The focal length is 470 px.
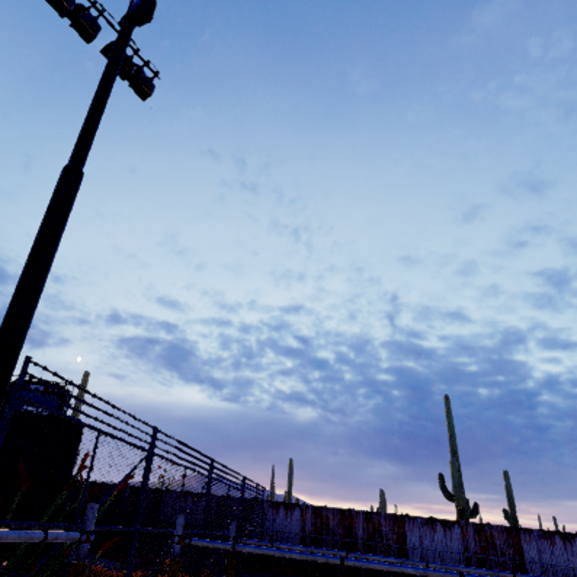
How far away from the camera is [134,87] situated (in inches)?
374

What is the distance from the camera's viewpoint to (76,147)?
682 centimetres

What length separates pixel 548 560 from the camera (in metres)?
19.3

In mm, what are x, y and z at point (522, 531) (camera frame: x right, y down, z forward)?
(8327, 8485, 19680)

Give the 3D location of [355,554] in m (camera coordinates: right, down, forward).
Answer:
(0.49, 2.08, 4.24)

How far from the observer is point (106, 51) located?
9.42 metres

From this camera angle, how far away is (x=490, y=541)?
1964 centimetres

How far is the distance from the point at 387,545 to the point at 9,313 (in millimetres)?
18351

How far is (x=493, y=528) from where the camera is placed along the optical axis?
65.0 feet

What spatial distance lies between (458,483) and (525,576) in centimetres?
2863

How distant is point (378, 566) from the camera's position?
286 cm

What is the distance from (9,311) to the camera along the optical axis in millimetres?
5621

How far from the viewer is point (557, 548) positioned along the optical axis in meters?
19.4

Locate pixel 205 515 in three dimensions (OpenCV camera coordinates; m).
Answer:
(-2.06, 5.07, 11.57)
